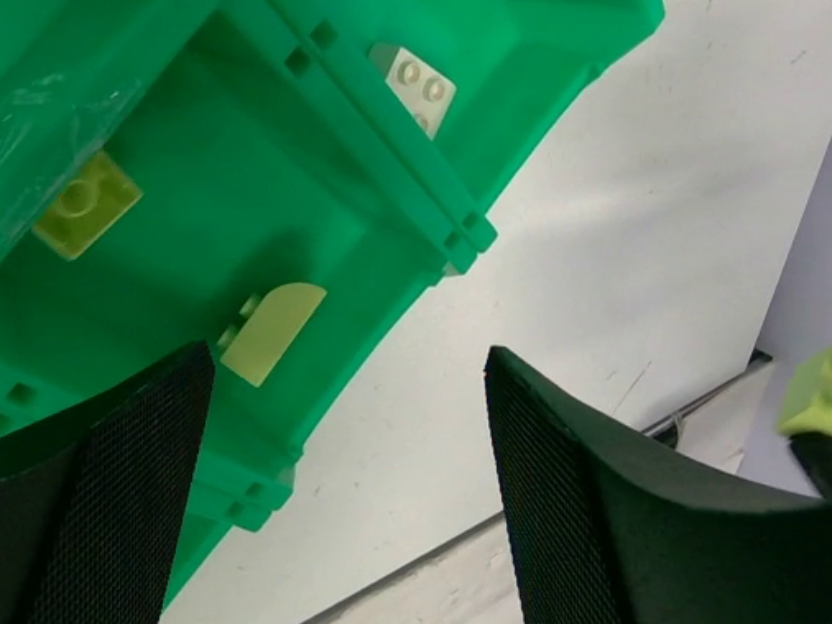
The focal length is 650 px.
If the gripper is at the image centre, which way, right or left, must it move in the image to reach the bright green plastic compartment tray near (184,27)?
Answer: Left.
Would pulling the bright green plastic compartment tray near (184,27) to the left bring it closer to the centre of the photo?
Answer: No.
